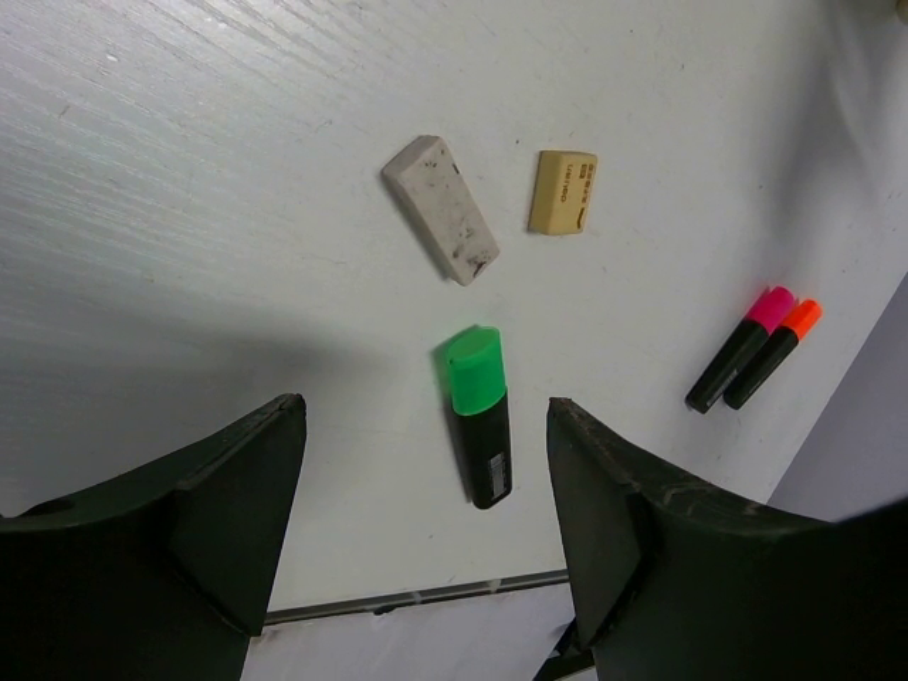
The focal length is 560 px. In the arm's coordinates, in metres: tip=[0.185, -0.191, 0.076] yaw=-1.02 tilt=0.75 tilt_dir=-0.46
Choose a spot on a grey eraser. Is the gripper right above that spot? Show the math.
Grey eraser: at (423, 176)
Spot straight below the gripper: (314, 323)
Gap right in the picture ≈ 0.039 m
Gap up in the picture ≈ 0.046 m
Picture right, in the arm's axes = (cos(yaw), sin(yaw)) = (cos(-1.02), sin(-1.02)) = (0.523, -0.852)
Picture up, in the arm's axes = (-sin(yaw), cos(yaw)) = (0.852, 0.523)
Move = gap right * picture right + gap up * picture up = 0.039 * (0.523, -0.852) + 0.046 * (0.852, 0.523) = (0.060, -0.009) m
Goal = tip + move = (0.185, -0.191) + (0.060, -0.009) = (0.245, -0.200) m
Length of the move = sqrt(0.060^2 + (-0.009)^2) = 0.061 m
Lined up (within 0.02 m)? 0.061 >= 0.02, so no
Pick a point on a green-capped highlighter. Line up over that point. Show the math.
Green-capped highlighter: at (474, 361)
Spot straight below the gripper: (314, 323)
Gap right in the picture ≈ 0.059 m
Gap up in the picture ≈ -0.029 m
Picture right, in the arm's axes = (cos(yaw), sin(yaw)) = (cos(-1.02), sin(-1.02)) = (0.523, -0.852)
Picture up, in the arm's axes = (-sin(yaw), cos(yaw)) = (0.852, 0.523)
Move = gap right * picture right + gap up * picture up = 0.059 * (0.523, -0.852) + (-0.029) * (0.852, 0.523) = (0.006, -0.065) m
Goal = tip + move = (0.185, -0.191) + (0.006, -0.065) = (0.191, -0.256) m
Length of the move = sqrt(0.006^2 + (-0.065)^2) = 0.065 m
Lined up to begin with (within 0.02 m)? 0.065 >= 0.02, so no
